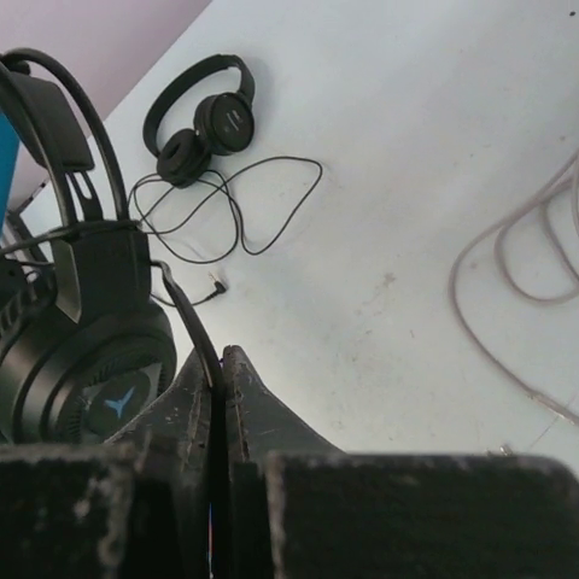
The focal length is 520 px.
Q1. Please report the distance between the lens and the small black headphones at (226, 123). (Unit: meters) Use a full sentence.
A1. Along the camera's viewing axis, the small black headphones at (226, 123) is 0.581 m out.

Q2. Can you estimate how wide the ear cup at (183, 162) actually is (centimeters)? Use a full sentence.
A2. The physical width of the ear cup at (183, 162) comes out to 6.1 cm.

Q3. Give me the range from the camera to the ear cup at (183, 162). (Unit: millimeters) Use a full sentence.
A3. Seen from the camera, the ear cup at (183, 162) lies at a depth of 594 mm.

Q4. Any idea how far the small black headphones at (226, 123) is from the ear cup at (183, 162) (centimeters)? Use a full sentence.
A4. The direct distance between the small black headphones at (226, 123) and the ear cup at (183, 162) works out to 6.4 cm.

